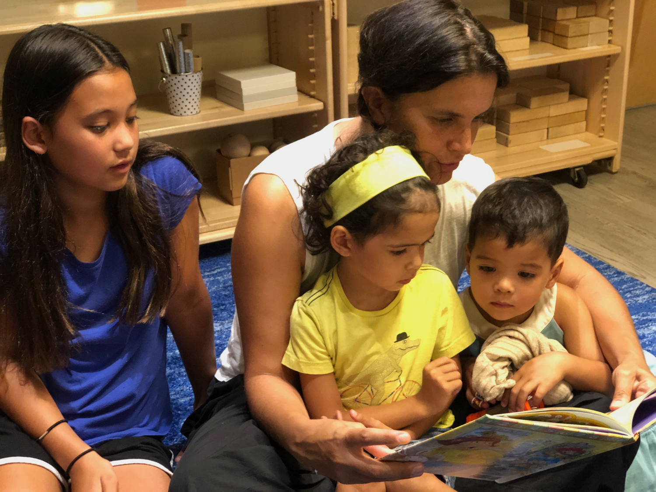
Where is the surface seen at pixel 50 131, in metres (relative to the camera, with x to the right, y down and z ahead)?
(-0.41, -0.17, 1.04)

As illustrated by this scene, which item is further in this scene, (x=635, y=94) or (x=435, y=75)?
(x=635, y=94)

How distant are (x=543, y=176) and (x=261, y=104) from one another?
1.42m

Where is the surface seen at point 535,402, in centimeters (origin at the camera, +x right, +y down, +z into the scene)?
(32, 24, 108)

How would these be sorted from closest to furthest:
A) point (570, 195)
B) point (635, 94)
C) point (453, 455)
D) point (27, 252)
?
point (453, 455)
point (27, 252)
point (570, 195)
point (635, 94)

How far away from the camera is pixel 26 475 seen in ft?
3.39

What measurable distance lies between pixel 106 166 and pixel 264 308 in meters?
0.32

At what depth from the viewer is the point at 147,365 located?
1.24m

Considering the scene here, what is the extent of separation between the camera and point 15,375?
3.66 feet

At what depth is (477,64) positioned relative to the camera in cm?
105

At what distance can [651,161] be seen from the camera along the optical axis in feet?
10.2

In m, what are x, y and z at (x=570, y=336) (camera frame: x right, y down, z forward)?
(0.41, 0.15, 1.20)

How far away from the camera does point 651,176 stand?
2959 mm

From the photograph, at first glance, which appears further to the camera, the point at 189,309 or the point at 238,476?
the point at 189,309

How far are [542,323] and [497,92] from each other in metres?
0.41

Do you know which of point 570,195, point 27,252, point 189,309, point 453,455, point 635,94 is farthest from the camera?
point 635,94

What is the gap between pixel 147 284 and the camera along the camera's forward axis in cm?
119

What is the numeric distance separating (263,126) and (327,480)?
6.28ft

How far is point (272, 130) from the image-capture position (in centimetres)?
277

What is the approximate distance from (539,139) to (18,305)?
2431 millimetres

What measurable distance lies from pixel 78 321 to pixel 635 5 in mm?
3370

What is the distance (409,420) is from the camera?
106cm
